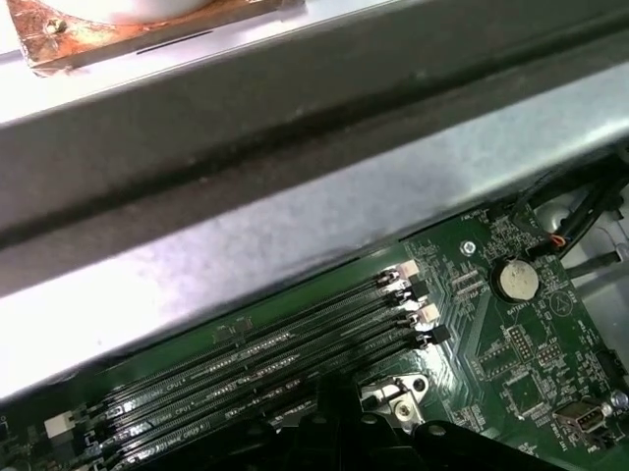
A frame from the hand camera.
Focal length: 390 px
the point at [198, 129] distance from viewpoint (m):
0.030
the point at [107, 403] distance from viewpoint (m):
0.161
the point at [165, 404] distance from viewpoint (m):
0.165
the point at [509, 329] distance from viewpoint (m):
0.191
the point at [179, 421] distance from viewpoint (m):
0.164
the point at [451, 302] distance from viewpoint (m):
0.190
